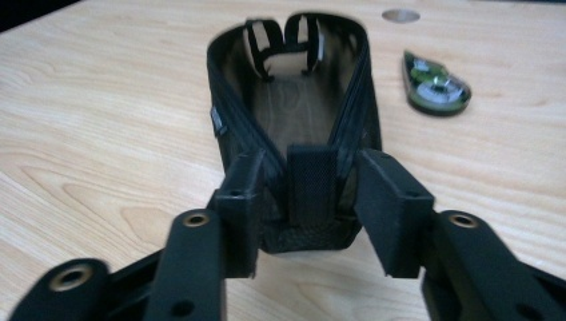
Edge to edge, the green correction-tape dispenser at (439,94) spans 0.056 m.
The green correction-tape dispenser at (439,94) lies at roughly 0.240 m from the camera.
